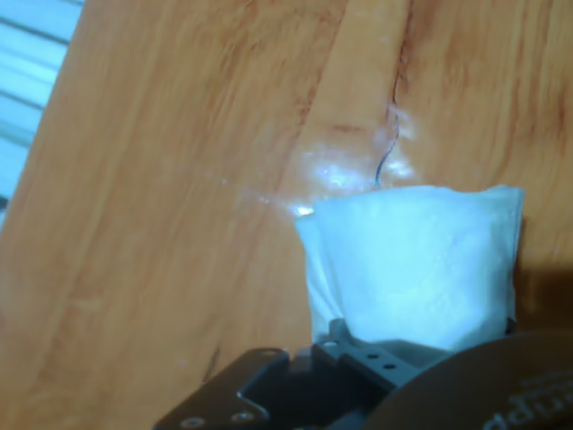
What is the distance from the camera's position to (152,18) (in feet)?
1.156

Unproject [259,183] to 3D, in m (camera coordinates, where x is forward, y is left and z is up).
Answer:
(0.331, 0.016, 0.019)

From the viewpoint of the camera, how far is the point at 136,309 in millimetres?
345

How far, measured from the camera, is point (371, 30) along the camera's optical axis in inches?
12.53

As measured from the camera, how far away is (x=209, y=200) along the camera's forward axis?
33.8cm

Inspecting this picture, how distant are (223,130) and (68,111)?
105 mm

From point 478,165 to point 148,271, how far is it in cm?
21.0

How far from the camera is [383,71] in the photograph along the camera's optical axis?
316mm

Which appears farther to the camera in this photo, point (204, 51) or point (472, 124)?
point (204, 51)

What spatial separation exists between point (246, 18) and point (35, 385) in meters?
0.267

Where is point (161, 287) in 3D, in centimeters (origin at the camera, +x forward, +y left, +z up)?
(34.2, 7.7, -4.5)

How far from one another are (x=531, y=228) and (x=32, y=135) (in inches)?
12.46

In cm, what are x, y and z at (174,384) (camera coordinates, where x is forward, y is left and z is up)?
(33.8, 6.8, -10.3)

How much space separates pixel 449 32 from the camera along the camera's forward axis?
307mm

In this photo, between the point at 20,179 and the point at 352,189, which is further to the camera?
the point at 20,179

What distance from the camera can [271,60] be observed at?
1.091 ft

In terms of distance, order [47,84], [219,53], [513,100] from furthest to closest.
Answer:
1. [47,84]
2. [219,53]
3. [513,100]

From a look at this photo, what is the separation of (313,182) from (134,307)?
13.7cm

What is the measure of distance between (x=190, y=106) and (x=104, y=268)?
11.5cm

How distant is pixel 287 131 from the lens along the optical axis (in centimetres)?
32.8

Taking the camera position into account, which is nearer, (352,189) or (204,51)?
(352,189)

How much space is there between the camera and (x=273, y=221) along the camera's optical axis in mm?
328

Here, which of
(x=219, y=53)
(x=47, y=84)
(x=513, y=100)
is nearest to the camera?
(x=513, y=100)
